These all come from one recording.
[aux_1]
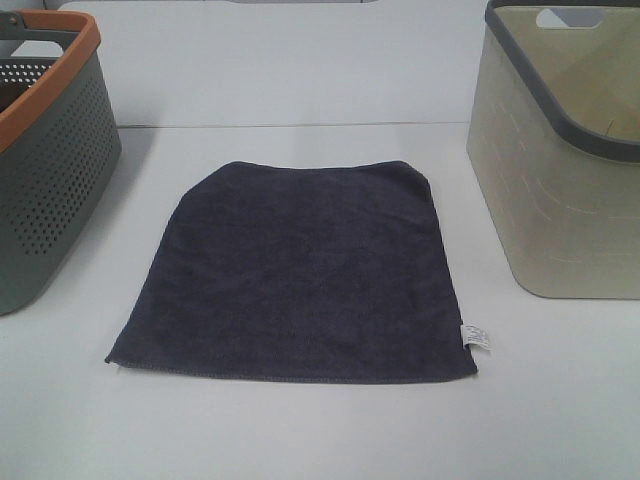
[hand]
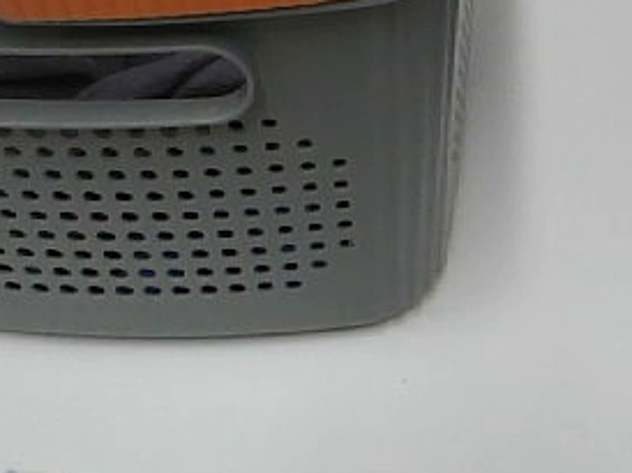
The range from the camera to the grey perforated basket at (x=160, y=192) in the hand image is 38 centimeters.
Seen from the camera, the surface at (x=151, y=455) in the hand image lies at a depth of 42 centimeters.
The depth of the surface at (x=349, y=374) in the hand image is 44 centimeters.
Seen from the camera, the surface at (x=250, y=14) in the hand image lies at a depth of 31 centimeters.
